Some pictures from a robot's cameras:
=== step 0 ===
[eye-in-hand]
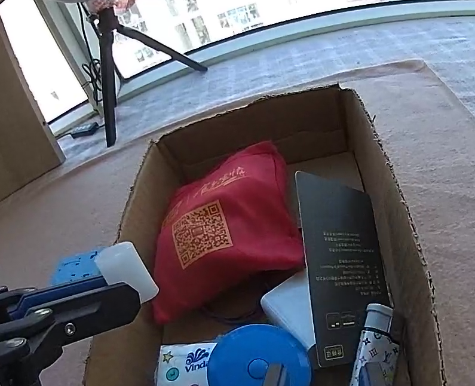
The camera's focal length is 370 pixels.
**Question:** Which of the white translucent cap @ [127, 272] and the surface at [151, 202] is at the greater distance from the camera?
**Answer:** The surface at [151, 202].

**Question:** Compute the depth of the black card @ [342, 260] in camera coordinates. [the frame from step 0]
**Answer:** 183 mm.

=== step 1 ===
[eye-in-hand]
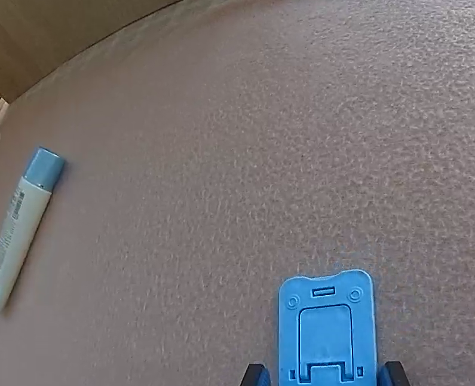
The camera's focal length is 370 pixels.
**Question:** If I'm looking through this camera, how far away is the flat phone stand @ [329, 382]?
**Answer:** 108 mm.

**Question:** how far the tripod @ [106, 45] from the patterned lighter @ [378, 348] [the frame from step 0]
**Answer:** 509 mm.

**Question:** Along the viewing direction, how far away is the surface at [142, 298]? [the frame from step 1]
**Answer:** 182 mm.

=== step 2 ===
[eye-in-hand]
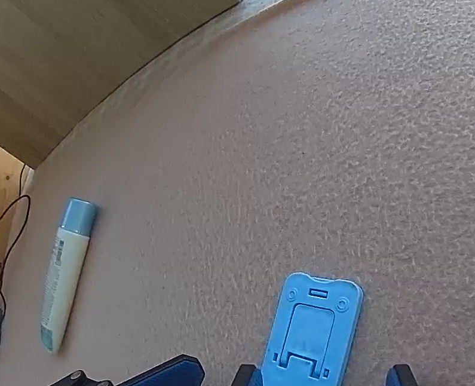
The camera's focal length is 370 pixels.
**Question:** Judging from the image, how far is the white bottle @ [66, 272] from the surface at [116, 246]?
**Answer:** 66 mm.

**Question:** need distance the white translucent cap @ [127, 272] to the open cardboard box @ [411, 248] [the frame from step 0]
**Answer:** 133 mm.

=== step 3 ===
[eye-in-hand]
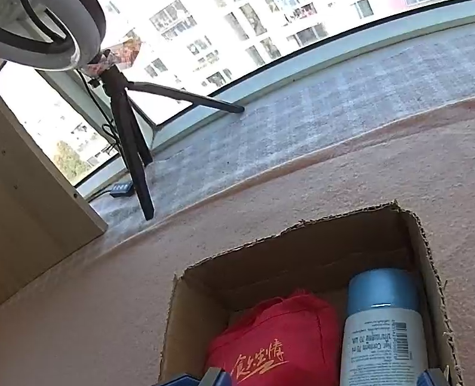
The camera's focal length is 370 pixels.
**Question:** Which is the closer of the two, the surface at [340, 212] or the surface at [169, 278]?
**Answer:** The surface at [340, 212].

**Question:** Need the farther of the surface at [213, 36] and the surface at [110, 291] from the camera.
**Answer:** The surface at [213, 36].

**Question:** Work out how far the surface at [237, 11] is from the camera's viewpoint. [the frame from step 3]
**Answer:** 489 mm.

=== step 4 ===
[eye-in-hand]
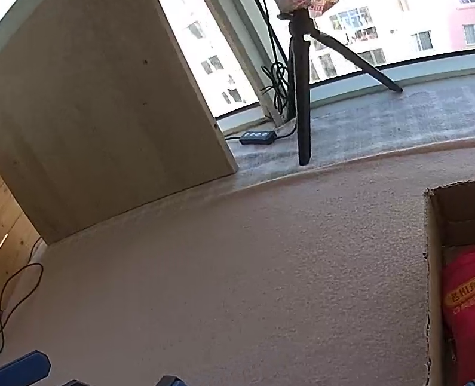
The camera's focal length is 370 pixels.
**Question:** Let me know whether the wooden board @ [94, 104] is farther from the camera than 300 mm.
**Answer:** Yep.

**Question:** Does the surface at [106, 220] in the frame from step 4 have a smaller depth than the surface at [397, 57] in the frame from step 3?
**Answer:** Nope.

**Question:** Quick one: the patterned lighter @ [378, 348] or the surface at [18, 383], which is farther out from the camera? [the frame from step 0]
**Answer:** The patterned lighter @ [378, 348].

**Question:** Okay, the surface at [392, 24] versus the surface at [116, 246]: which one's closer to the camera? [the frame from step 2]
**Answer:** The surface at [392, 24].

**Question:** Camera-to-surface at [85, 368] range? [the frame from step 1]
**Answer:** 189 mm.

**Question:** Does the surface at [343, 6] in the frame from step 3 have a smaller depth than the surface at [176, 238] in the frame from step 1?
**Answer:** Nope.

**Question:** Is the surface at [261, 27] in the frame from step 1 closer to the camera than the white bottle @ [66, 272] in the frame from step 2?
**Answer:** Yep.

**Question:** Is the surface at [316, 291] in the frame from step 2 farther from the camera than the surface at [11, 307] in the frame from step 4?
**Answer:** Nope.

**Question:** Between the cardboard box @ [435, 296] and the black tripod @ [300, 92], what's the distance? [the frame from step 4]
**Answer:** 320 mm.

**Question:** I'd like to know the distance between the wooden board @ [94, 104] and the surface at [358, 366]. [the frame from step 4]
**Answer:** 531 mm.

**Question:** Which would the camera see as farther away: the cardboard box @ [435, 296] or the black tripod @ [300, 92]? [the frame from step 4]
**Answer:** The black tripod.

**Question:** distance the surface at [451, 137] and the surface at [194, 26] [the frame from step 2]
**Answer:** 303 mm.

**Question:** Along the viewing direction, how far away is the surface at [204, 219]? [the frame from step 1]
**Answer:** 181 mm.

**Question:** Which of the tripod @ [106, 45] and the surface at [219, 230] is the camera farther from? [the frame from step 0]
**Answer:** The tripod @ [106, 45].

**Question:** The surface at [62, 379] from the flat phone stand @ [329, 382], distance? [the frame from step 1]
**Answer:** 181 mm.

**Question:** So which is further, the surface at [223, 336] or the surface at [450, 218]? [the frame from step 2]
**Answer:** The surface at [223, 336].

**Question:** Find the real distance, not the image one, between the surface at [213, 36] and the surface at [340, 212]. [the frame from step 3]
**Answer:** 358 mm.

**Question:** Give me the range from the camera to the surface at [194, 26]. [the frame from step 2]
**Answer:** 358 mm.

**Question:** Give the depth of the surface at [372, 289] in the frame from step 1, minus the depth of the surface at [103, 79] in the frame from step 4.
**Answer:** -411 mm.

